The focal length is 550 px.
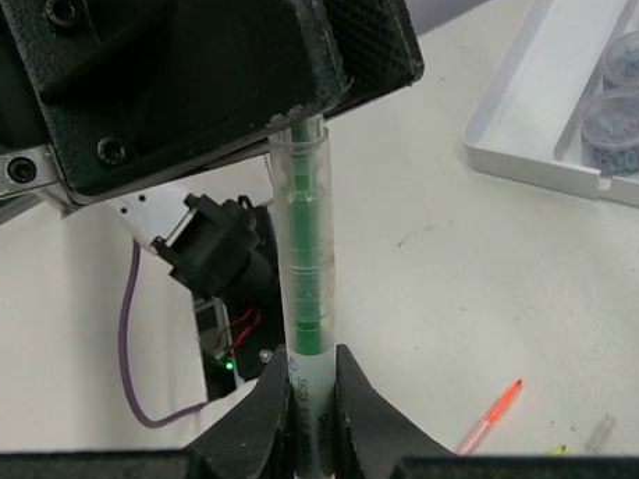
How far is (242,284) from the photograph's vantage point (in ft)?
1.774

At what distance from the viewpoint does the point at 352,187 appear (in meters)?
0.615

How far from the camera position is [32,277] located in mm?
759

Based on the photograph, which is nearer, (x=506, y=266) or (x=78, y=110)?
(x=78, y=110)

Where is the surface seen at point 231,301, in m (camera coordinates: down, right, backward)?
(0.064, -0.091, -0.565)

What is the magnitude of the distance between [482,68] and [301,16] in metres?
0.598

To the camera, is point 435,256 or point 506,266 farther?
point 435,256

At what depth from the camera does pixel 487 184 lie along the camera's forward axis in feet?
1.802

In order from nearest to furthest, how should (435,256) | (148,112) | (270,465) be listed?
1. (270,465)
2. (148,112)
3. (435,256)

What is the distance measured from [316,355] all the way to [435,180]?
1.624ft

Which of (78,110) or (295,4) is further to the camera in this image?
(78,110)

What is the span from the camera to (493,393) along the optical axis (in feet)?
1.483

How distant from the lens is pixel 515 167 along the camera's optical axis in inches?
20.51

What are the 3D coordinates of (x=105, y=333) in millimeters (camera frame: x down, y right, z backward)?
(114, -259, -655)

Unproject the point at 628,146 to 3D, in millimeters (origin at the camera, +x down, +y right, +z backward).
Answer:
(-77, 258, -456)

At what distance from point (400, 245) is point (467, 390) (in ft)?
0.530

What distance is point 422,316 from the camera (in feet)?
1.674

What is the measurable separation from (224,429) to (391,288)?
46.1 cm

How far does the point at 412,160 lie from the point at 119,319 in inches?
15.41

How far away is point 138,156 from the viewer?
11.3 cm

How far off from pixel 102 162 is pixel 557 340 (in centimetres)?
42.8

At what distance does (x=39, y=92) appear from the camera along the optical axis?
112 millimetres

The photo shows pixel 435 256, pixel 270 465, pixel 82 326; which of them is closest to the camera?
pixel 270 465
